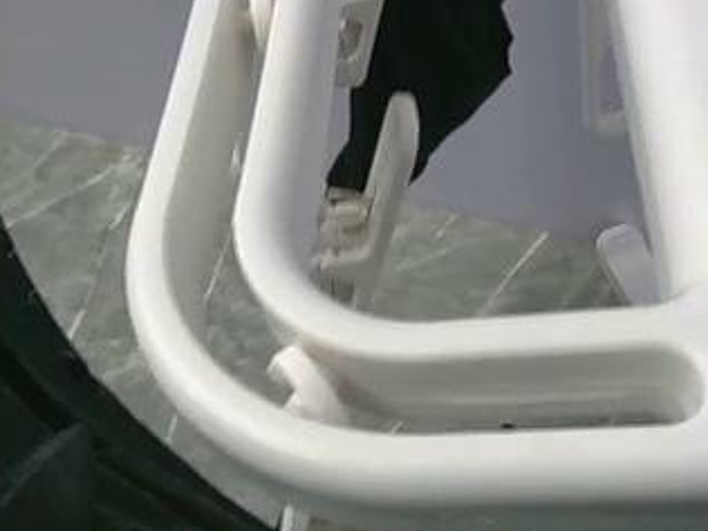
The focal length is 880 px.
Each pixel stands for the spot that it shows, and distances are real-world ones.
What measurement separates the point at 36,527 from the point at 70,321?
576 millimetres

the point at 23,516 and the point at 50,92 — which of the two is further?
the point at 50,92

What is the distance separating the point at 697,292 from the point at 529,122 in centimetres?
52.0

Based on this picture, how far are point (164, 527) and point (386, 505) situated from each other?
8.4 cm

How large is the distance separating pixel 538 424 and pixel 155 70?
654 mm

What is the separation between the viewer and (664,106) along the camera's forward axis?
0.106 m

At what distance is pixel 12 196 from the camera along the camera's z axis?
2.484 feet

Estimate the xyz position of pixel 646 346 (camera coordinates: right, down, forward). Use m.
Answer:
(0.028, 0.008, 0.087)

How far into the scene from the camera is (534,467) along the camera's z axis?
8.0 cm

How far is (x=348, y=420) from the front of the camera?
95 mm

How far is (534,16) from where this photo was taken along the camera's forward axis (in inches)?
20.98

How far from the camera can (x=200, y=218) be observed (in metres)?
0.118

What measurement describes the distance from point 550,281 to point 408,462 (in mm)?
568

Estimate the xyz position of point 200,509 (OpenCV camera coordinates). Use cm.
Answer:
(-2.9, 4.6, 16.1)

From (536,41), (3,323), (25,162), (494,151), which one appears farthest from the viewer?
(25,162)

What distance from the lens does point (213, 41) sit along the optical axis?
135mm

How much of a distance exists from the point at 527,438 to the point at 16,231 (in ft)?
2.351

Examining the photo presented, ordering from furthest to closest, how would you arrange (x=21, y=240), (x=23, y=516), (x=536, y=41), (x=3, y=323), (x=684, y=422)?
(x=21, y=240) → (x=536, y=41) → (x=3, y=323) → (x=23, y=516) → (x=684, y=422)

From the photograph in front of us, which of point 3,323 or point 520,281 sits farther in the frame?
point 520,281

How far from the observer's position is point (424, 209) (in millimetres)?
686

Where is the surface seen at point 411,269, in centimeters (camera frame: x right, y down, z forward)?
(4.2, 0.4, 65.6)

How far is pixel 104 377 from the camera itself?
0.633 meters

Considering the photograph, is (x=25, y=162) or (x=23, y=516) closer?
(x=23, y=516)
